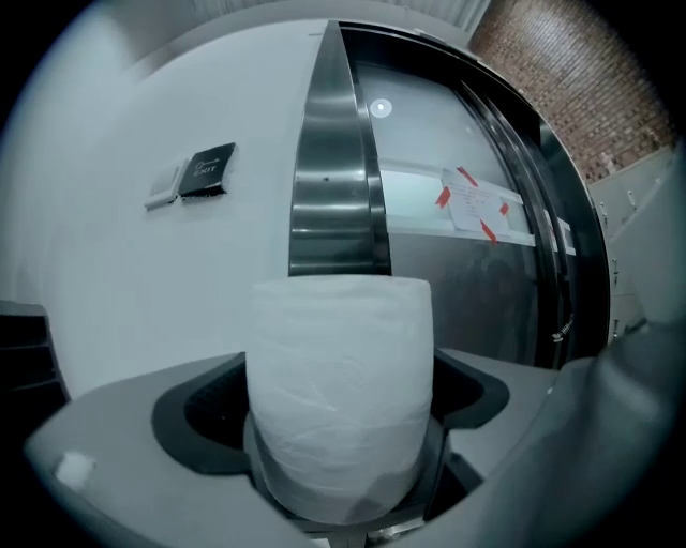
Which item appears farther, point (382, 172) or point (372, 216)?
point (382, 172)

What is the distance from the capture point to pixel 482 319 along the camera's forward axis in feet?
1.24

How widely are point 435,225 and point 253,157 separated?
17.35 inches

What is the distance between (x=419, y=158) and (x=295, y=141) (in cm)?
42.8

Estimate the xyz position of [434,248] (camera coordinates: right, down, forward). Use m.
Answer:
(0.240, -0.064, 0.390)

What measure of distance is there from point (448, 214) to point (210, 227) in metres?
0.55

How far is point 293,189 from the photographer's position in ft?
0.47

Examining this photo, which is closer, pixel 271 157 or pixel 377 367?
pixel 377 367

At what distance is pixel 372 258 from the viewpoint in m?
0.14

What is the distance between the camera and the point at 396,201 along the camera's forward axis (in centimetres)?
39.9

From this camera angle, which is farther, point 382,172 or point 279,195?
point 382,172

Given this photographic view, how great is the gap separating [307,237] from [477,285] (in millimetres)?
492

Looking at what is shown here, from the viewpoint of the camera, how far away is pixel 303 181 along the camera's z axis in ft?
0.47

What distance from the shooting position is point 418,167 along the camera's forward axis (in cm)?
42.2

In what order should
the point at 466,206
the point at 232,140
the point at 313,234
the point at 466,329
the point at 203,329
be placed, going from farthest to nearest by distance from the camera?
the point at 466,206, the point at 466,329, the point at 232,140, the point at 203,329, the point at 313,234

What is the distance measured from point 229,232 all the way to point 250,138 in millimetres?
170

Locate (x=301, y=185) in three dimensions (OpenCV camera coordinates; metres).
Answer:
(-0.040, -0.085, 0.142)

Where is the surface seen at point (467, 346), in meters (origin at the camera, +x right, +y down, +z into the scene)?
(0.349, 0.205, 0.364)

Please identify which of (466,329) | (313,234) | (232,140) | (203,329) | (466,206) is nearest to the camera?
(313,234)

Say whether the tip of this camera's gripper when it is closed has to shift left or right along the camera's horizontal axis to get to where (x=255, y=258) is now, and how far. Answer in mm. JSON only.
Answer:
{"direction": "left", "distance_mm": 112}

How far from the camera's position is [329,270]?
0.13 m

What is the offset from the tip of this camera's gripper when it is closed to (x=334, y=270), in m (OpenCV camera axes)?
(-0.015, -0.056, 0.023)

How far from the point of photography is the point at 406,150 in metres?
0.43

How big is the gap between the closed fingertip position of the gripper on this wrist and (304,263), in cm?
7.7

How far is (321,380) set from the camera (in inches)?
2.51

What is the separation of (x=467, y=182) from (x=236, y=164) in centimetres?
65.8

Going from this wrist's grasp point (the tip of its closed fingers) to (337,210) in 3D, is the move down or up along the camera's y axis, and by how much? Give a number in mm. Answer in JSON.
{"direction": "up", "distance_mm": 111}
